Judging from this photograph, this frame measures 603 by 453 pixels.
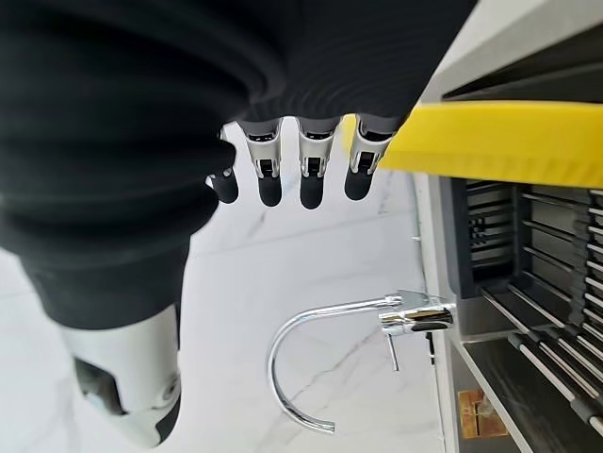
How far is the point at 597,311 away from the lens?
0.855 feet

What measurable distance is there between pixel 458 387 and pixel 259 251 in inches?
16.76

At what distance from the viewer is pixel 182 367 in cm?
70.5

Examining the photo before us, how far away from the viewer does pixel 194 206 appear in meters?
0.066

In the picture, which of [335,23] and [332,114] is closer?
[335,23]

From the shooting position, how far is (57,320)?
2.59 inches

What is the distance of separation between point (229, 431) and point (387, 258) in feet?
1.952

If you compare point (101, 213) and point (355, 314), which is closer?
point (101, 213)

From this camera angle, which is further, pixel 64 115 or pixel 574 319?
pixel 574 319

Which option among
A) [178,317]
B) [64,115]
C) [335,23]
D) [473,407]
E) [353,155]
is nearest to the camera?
[64,115]

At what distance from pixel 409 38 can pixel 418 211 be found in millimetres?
508

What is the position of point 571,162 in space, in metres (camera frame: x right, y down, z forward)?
(0.158, -0.044, 0.162)

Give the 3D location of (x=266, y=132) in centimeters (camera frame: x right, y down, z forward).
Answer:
(-0.9, -5.0, 13.6)

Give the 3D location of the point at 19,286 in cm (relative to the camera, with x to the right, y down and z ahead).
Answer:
(-56.8, 9.4, 63.7)

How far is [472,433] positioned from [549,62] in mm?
601

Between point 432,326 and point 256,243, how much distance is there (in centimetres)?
33.6

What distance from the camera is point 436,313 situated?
447mm

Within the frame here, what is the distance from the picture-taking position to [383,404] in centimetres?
67.9

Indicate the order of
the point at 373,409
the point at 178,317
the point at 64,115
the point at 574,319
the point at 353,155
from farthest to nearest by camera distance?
the point at 373,409, the point at 574,319, the point at 353,155, the point at 178,317, the point at 64,115

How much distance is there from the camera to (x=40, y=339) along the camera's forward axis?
2.221 ft

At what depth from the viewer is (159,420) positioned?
90 mm

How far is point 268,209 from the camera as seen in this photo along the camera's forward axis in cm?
56.4

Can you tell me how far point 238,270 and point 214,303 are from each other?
3.87 inches
